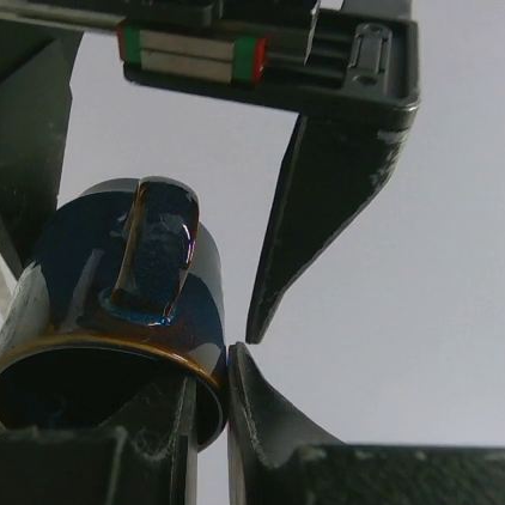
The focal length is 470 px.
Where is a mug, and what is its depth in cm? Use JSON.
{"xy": [117, 302], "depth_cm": 10.8}
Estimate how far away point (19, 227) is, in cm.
15.0
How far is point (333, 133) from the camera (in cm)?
9.7
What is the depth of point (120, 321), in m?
0.107
